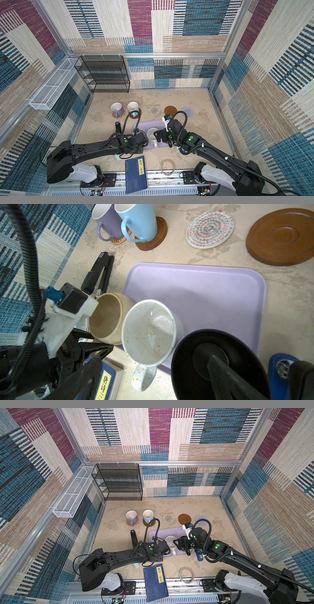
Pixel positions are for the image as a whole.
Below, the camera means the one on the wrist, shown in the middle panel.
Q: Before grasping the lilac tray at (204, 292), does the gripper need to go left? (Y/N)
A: N
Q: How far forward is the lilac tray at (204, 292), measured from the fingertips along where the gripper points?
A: Around 15.7 centimetres
